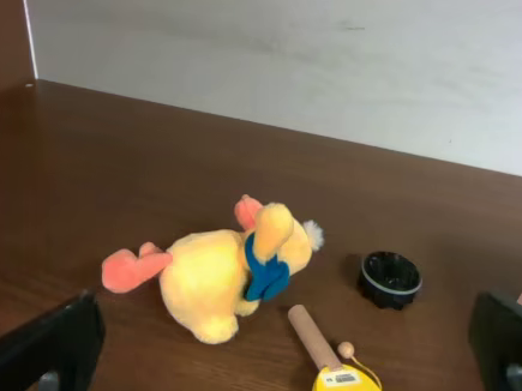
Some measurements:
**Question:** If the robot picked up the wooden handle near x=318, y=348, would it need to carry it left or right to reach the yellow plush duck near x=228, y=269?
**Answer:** Left.

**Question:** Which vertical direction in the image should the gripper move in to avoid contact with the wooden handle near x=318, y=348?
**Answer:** Up.

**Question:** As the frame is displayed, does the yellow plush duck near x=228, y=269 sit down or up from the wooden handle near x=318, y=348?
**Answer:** Up.

